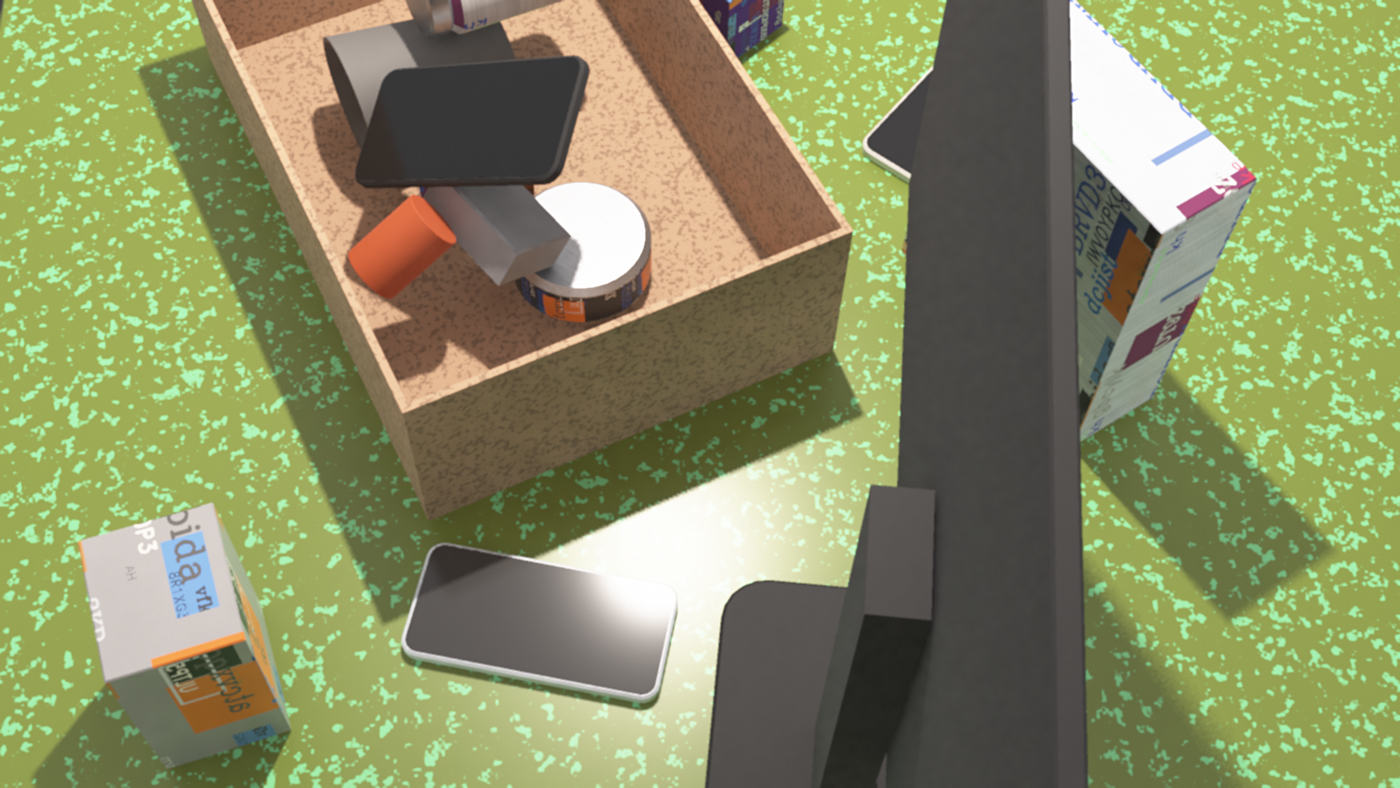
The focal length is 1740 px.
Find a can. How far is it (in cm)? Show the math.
Pixel: (592, 254)
Edge pixels: (571, 321), (604, 185)
Size in the image = √((604 - 571)² + (321 - 185)²) = 140 px
True size ≈ 8.7 cm
Depth = focal length · true size / size in the image = 1740 · 8.7 / 140 = 108.1 cm
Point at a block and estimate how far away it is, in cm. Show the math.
Pixel: (501, 228)
Edge pixels: (463, 187), (542, 268)
Size in the image = √((542 - 463)² + (268 - 187)²) = 113 px
True size ≈ 6.5 cm
Depth = focal length · true size / size in the image = 1740 · 6.5 / 113 = 100.1 cm
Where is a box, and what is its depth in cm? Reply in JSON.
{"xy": [183, 636], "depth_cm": 80.8}
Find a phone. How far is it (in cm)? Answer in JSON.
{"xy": [473, 124], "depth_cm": 96.8}
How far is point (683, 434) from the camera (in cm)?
100.9
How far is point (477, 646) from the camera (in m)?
0.929
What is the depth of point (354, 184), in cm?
109.2
